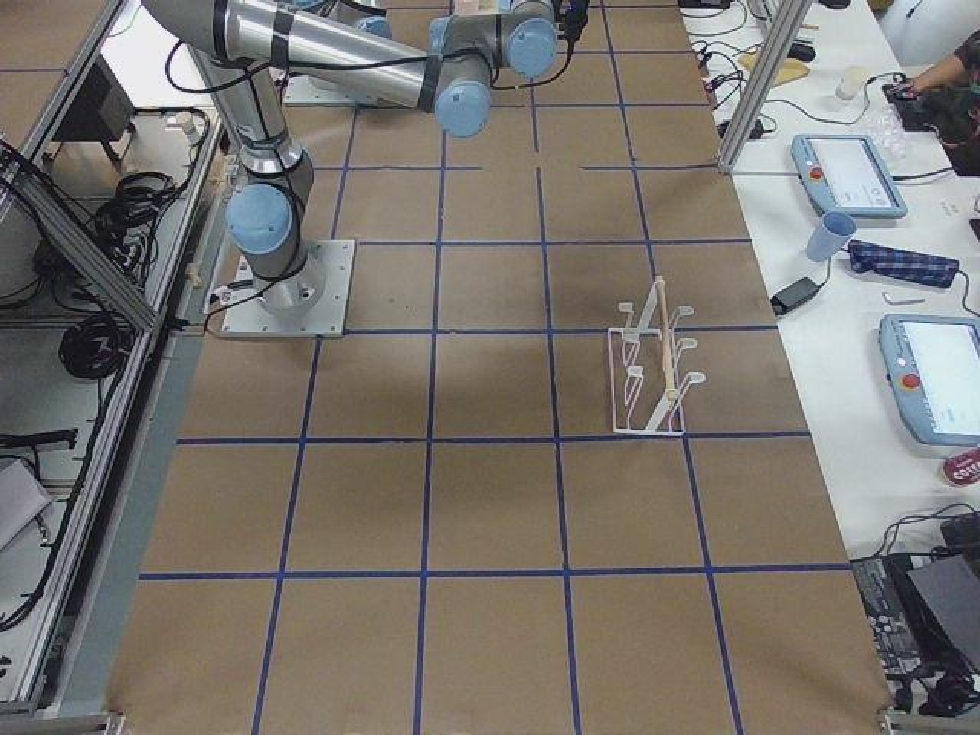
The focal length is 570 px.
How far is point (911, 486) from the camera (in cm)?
108.8
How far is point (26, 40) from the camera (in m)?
1.64
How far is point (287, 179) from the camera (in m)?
1.07
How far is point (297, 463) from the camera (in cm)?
104.1
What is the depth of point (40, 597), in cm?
154.1
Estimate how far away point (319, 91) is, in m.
1.54
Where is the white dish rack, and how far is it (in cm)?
(651, 388), 110.7 cm
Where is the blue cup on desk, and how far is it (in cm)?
(833, 230), 130.4 cm
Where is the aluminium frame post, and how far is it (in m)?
(781, 34), 1.107 m
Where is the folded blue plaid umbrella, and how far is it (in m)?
(911, 265), 1.307 m
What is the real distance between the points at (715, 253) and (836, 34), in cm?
115.5
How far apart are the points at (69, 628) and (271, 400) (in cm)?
118.2
